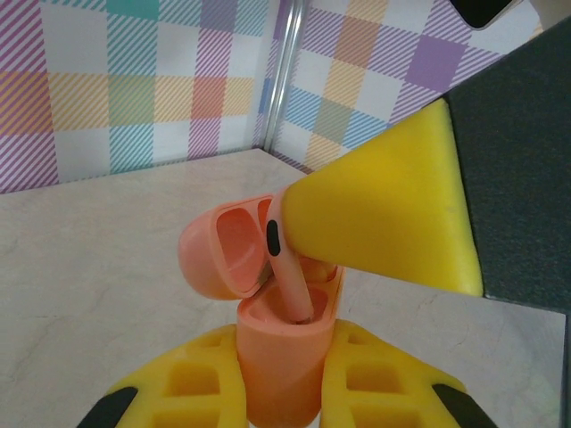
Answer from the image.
Q1. what is distance of pixel (430, 37) to the camera
Report lengths in centimetres. Answer in a sentence.
A1. The camera sees pixel (430, 37) at a depth of 66.3 centimetres.

Q2. Estimate, in the real 3D scene, the distance from pixel (177, 387) to pixel (64, 76). Report lengths in centimetres. Answer in a sentence.
A2. A string stretched from pixel (177, 387) to pixel (64, 76) would measure 58.7 centimetres.

Q3. Compute the depth difference, pixel (64, 76) minus pixel (310, 313). Report lengths in centimetres. Answer in a sentence.
A3. Behind pixel (310, 313), at a greater camera distance, sits pixel (64, 76), by 43.2 centimetres.

Q4. Please estimate how far pixel (310, 313) lies from pixel (137, 75). Report lengths in centimetres. Answer in a sentence.
A4. The estimated distance from pixel (137, 75) to pixel (310, 313) is 63.2 centimetres.

Q5. what is distance of pixel (360, 96) to the camera
Report lengths in centimetres. Answer in a sentence.
A5. The depth of pixel (360, 96) is 77.8 centimetres.

Q6. Straight-line distance, pixel (360, 96) to pixel (430, 37) in centimetres? Answer in a sentence.
A6. Pixel (430, 37) lies at a distance from pixel (360, 96) of about 17.5 centimetres.

Q7. How far is pixel (158, 318) from me, looking through this camera in centimetres? Answer in a sentence.
A7. Along the camera's viewing axis, pixel (158, 318) is 37.7 centimetres out.

Q8. Please report the distance between the lens and pixel (137, 75). Report lengths in centimetres. Answer in a sentence.
A8. In this image, the depth of pixel (137, 75) is roughly 59.7 centimetres.

